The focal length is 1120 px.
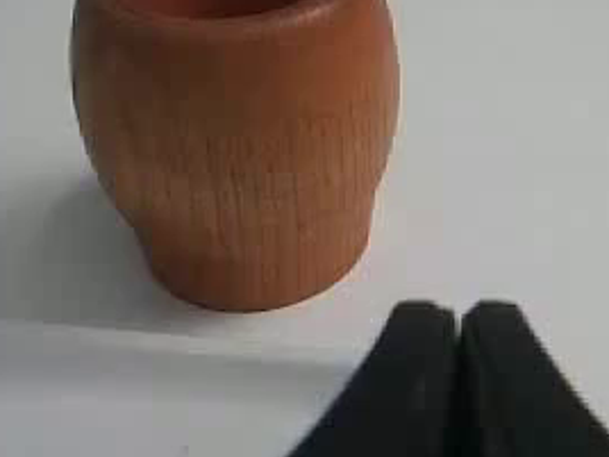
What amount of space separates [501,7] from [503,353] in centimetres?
46.9

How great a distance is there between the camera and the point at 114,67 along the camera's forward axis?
13.19 inches

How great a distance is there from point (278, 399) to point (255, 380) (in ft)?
0.03

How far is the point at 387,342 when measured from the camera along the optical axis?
106 mm

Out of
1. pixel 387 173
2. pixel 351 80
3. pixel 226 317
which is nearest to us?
pixel 351 80

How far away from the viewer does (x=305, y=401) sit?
0.36 meters

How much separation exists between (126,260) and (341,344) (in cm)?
9.1

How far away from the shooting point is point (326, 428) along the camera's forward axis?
9.0 centimetres

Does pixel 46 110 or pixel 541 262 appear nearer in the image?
pixel 541 262

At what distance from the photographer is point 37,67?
530 millimetres

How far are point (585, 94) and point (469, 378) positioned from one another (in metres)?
0.41

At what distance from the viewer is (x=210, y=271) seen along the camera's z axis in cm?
37.7

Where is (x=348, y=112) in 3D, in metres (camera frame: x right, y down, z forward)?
(0.013, -0.036, 0.344)

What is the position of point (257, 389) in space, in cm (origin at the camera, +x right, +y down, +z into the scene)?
(-1.4, 5.0, 36.1)

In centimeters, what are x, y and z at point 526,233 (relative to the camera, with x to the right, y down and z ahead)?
(8.3, 0.2, 41.5)

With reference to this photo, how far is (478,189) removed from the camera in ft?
1.43

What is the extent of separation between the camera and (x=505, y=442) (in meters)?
0.09

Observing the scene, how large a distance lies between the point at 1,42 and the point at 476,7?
0.753ft

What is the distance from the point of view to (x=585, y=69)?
1.642 ft

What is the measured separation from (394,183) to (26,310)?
0.467ft

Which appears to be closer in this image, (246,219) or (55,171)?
(246,219)

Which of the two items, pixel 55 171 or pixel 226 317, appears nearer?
pixel 226 317

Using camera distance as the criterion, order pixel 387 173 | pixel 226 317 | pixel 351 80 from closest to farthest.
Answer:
pixel 351 80 → pixel 226 317 → pixel 387 173
